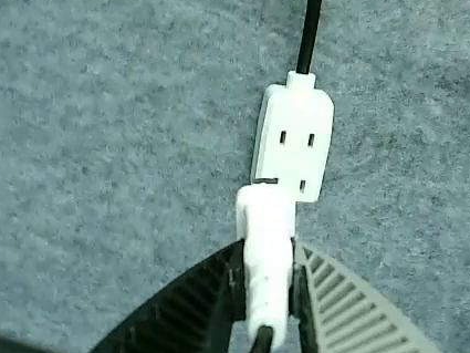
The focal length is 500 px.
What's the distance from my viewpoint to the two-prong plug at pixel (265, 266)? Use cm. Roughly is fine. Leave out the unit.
12
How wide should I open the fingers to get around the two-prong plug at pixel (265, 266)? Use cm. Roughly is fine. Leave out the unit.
1
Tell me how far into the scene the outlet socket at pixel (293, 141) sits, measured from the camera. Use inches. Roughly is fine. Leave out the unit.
8
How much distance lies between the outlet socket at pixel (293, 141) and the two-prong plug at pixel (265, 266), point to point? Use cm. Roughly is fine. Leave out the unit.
10
